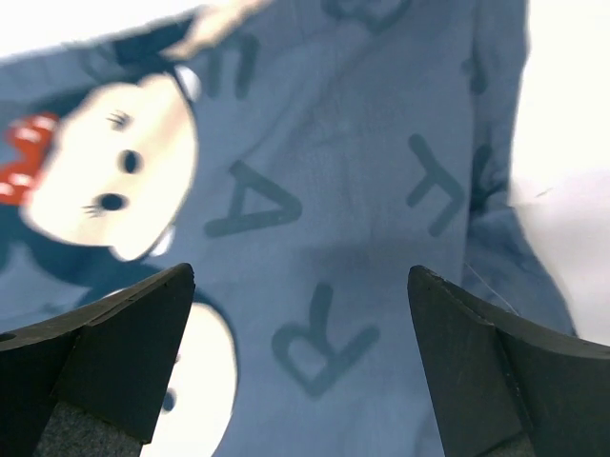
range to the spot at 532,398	6.5 centimetres
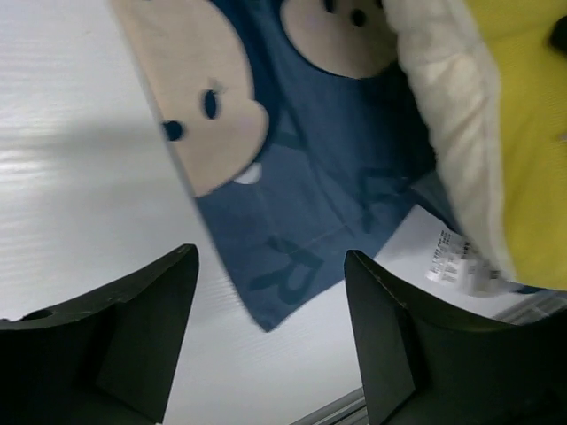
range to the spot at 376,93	29.8 centimetres
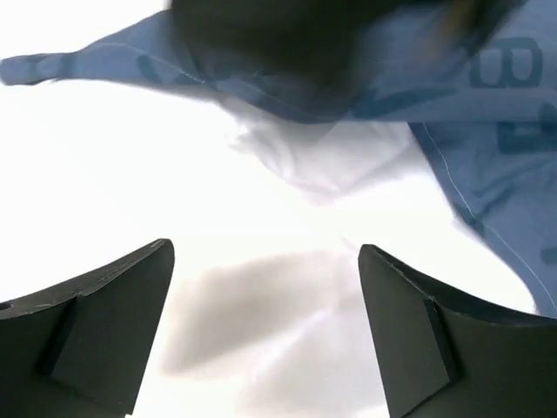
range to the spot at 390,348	10.9 centimetres
